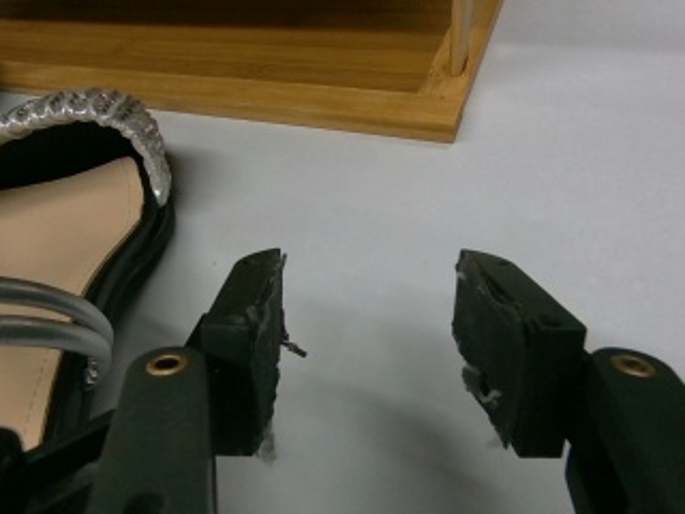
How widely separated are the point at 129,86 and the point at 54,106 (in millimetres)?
99

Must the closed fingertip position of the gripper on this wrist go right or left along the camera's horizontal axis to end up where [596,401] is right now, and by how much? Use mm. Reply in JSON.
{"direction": "right", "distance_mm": 30}

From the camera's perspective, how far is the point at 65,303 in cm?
9.4

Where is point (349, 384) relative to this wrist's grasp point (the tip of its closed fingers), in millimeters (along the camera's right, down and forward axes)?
(-3, 30, 26)

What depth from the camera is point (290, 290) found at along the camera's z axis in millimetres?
163

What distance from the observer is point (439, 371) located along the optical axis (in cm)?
13.8

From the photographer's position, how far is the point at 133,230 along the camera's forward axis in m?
0.163

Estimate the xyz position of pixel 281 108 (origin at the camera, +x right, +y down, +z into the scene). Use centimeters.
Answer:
(-2.9, -7.0, 21.7)

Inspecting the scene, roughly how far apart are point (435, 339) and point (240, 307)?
82mm

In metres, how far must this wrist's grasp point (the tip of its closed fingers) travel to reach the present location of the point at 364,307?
0.043

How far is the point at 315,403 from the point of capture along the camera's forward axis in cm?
13.7

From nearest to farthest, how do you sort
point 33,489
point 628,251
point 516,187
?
point 33,489, point 628,251, point 516,187

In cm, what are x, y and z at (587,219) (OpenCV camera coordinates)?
(8.6, -1.3, 16.4)

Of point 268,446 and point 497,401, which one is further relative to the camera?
point 268,446

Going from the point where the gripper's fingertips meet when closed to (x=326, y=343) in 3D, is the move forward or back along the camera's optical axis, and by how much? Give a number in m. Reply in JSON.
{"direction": "forward", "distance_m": 0.036}

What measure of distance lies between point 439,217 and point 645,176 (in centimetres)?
7.6

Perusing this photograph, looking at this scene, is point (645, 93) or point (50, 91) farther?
point (50, 91)

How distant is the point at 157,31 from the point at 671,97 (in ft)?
0.950

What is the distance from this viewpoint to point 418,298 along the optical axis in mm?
154

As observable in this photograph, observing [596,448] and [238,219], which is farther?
[238,219]

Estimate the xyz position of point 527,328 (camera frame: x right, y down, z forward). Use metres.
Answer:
(0.029, 0.011, 0.073)

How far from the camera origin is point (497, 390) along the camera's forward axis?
0.083 m

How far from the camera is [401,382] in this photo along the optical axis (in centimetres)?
13.8

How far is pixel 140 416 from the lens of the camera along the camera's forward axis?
0.059 metres

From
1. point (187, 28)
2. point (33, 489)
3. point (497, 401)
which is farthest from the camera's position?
point (187, 28)

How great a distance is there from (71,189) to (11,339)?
0.130 m

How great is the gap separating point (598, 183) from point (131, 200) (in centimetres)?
17.7
